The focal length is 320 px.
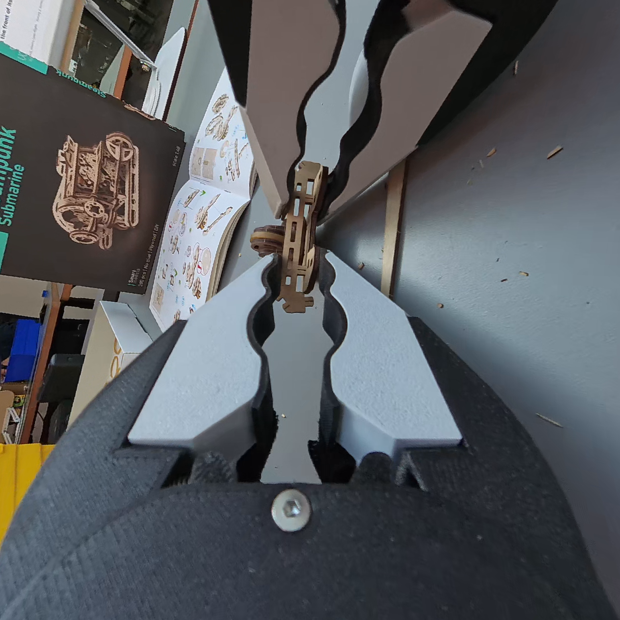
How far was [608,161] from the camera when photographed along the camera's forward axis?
3.54 inches

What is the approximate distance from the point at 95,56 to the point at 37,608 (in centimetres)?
554.5

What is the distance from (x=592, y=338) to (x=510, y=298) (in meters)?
0.022

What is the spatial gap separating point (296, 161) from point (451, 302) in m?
0.080

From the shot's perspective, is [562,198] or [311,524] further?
[562,198]

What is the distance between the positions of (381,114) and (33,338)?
2.308m

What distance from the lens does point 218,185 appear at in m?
0.271

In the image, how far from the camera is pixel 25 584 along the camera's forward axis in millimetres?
48

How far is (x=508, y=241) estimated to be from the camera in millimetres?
106

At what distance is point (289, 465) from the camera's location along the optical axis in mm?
168

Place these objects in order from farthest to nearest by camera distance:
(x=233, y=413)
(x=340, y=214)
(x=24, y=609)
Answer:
(x=340, y=214) > (x=233, y=413) > (x=24, y=609)

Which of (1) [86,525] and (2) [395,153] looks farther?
(2) [395,153]

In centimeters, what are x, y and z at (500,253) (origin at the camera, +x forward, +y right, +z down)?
(10.8, 6.3, -1.9)

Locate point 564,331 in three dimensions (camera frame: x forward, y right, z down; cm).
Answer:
(9.4, 7.2, 0.6)

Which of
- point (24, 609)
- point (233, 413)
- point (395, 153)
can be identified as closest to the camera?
point (24, 609)

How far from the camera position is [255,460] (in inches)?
7.15

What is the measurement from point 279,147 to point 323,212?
42mm

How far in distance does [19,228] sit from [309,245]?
31.0cm

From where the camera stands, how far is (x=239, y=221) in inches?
9.48

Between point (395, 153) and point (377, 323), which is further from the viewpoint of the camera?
point (395, 153)

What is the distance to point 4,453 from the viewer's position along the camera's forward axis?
0.421 m

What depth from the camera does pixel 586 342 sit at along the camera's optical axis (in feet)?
0.297

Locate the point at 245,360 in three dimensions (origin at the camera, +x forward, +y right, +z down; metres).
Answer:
(0.082, -0.016, 0.012)
